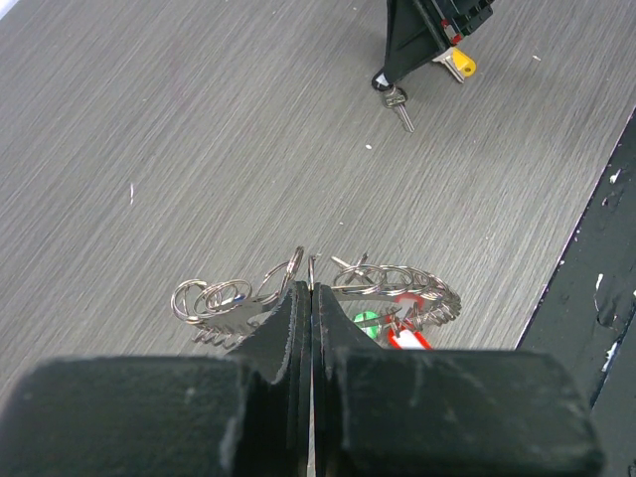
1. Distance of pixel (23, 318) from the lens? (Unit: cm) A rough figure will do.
37 cm
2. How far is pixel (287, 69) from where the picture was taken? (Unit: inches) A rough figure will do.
16 in
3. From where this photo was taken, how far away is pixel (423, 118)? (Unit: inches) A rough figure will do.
15 in
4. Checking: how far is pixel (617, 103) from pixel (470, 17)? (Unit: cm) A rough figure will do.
17 cm
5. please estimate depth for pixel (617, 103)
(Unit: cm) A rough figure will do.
35 cm
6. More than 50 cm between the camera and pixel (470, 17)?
no
